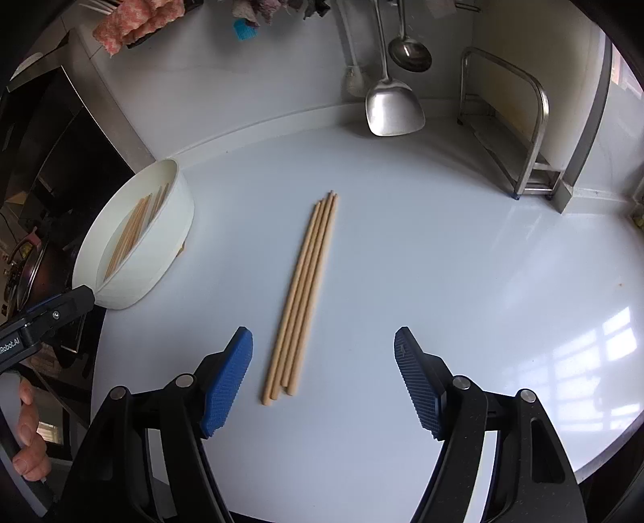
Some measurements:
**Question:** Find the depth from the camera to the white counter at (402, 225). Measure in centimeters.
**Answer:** I'd say 26.5 centimeters.

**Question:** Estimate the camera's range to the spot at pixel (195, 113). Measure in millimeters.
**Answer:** I'd say 373 millimeters.

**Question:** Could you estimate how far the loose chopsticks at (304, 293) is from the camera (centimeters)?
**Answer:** I'd estimate 24.4 centimeters.

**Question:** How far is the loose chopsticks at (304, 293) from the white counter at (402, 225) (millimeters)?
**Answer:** Close to 133 millimeters.

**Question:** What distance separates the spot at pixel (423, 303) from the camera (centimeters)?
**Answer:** The spot at pixel (423, 303) sits about 21.8 centimeters away.

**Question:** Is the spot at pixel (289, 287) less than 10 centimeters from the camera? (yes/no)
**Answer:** no

